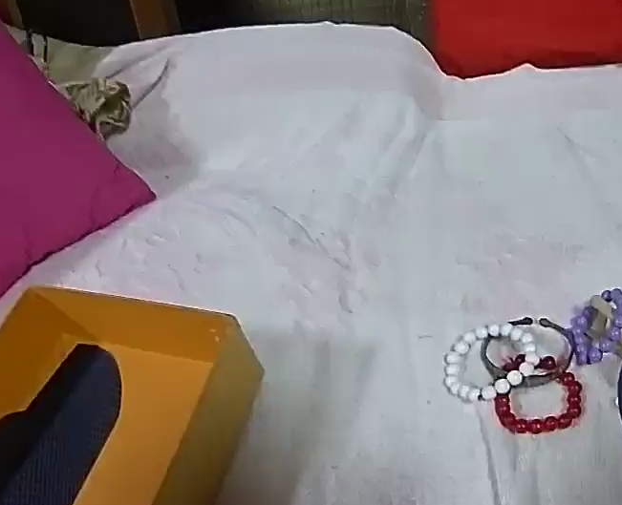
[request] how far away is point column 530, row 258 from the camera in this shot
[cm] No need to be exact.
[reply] around 44 cm
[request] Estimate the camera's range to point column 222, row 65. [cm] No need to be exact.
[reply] around 76 cm
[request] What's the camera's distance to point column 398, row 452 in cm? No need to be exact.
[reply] around 35 cm
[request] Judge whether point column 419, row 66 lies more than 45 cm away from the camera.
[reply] yes
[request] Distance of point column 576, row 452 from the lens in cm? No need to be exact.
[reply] around 31 cm
